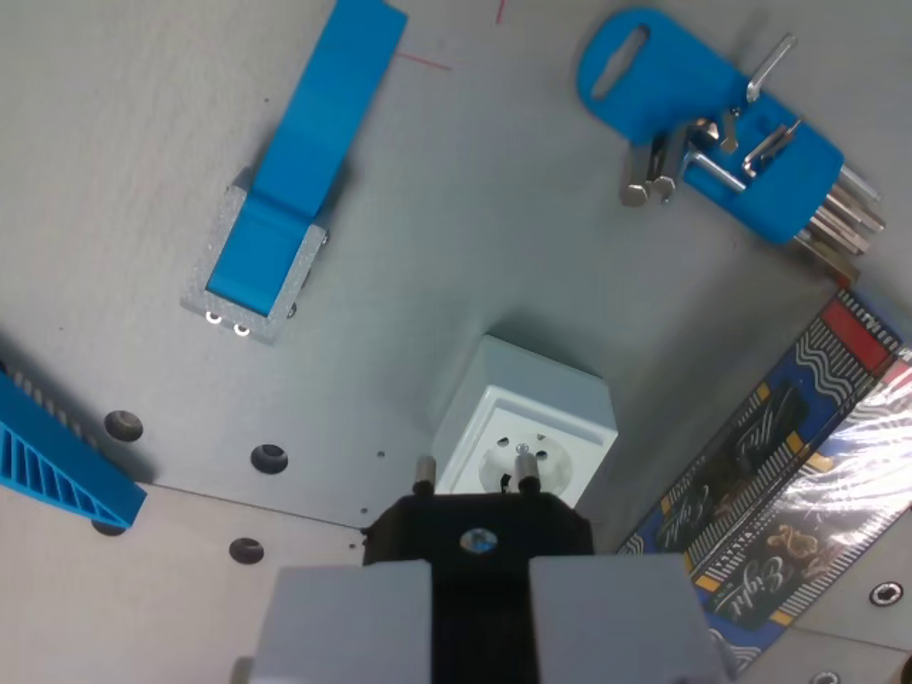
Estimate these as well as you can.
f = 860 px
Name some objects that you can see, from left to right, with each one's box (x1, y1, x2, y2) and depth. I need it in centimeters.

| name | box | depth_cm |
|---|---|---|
| blue strap metal block | [0, 373, 145, 527] | 38.2 |
| blue strap metal block | [207, 0, 408, 316] | 32.2 |
| white power socket | [433, 336, 617, 506] | 35.6 |
| blue strap metal block | [577, 9, 844, 244] | 33.3 |
| blue hex key set | [577, 9, 884, 282] | 33.8 |

